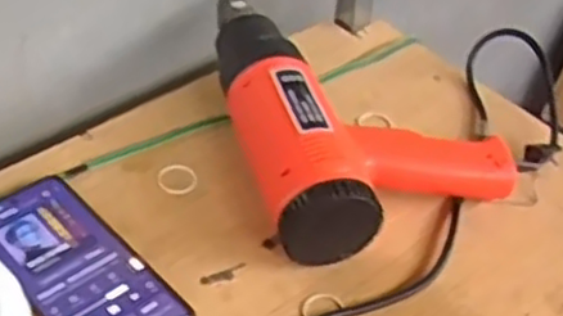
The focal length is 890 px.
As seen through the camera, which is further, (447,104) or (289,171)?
(447,104)

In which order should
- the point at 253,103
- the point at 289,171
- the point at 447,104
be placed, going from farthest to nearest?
the point at 447,104 → the point at 253,103 → the point at 289,171

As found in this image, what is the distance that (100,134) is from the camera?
69.4 centimetres

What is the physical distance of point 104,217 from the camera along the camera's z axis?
0.629m

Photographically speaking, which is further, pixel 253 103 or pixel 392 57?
pixel 392 57

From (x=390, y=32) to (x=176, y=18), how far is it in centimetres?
19.7

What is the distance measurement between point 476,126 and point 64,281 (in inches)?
14.16

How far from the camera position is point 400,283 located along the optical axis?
60.4 cm

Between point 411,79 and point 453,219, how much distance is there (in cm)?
18.1

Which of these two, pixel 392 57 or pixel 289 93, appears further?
pixel 392 57

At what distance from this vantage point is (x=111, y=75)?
76.0 cm

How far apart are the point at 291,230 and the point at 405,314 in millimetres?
95

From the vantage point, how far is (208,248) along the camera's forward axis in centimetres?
61.6

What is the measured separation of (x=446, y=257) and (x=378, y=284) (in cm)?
5.7

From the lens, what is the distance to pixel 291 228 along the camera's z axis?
57.9 centimetres

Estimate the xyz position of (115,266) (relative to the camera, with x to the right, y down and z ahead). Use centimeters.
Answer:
(-11.0, 7.2, 58.2)

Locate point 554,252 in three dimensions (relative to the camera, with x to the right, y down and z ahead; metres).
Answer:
(0.197, 0.068, 0.637)

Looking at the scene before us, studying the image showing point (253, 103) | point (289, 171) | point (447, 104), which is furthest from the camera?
point (447, 104)

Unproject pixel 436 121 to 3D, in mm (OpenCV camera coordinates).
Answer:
(130, -31, 746)

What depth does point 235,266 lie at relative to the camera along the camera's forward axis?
604 mm

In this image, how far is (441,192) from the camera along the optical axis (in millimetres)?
654

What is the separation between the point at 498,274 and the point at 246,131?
20.4 centimetres

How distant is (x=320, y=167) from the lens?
1.881 ft
